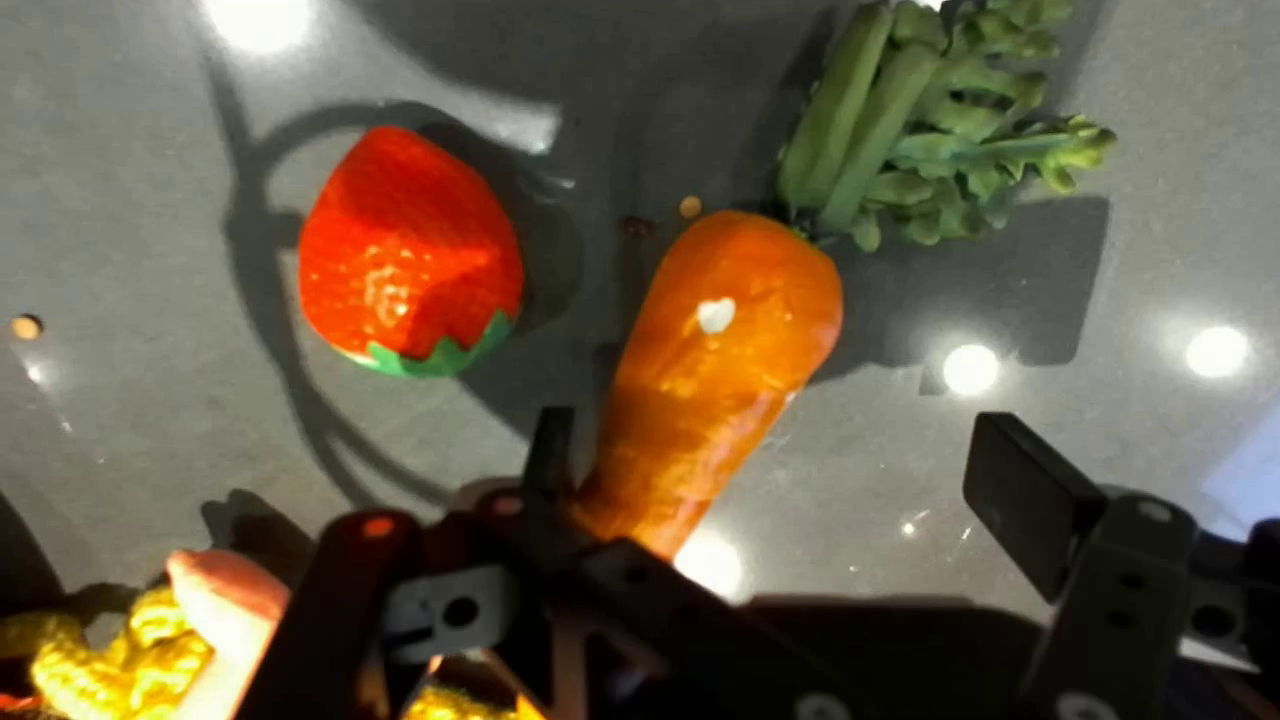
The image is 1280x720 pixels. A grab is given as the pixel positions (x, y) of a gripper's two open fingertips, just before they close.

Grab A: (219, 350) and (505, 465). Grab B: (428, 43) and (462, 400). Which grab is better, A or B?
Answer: B

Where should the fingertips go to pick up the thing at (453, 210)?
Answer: [[296, 130], [552, 344]]

